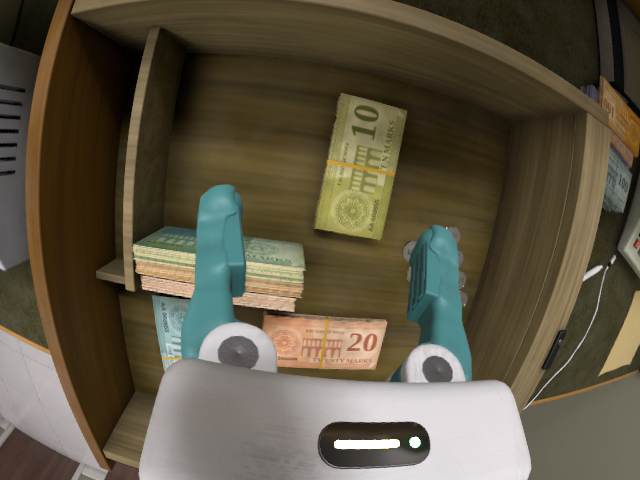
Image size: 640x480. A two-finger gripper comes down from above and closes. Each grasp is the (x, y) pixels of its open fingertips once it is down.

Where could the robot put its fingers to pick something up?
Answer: [[313, 158], [401, 177]]

